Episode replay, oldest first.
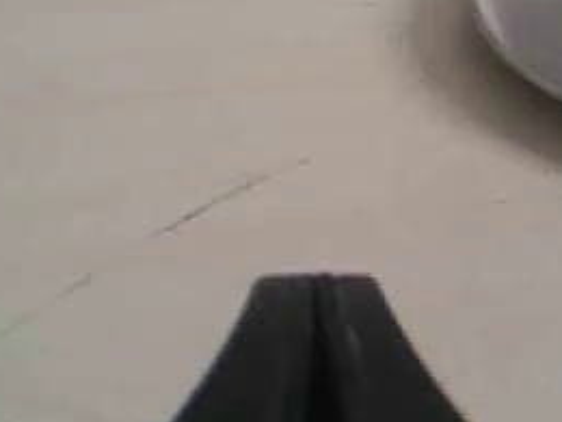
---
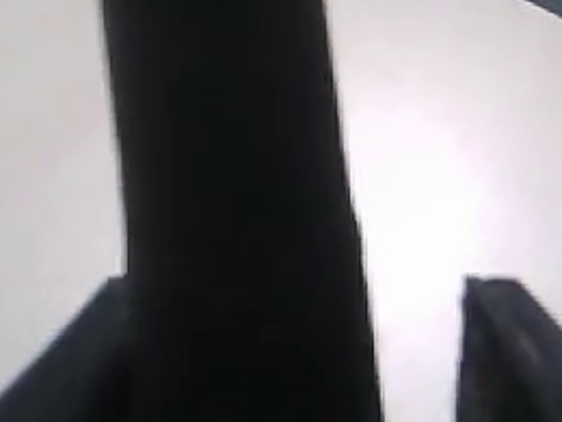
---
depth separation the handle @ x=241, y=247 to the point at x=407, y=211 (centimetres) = 39.8
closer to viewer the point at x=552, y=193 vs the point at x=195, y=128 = point at x=195, y=128
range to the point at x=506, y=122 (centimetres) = 55.6
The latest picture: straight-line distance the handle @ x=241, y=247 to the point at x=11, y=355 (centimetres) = 29.0
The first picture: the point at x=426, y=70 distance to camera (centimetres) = 43.4
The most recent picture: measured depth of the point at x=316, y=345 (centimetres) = 7.8
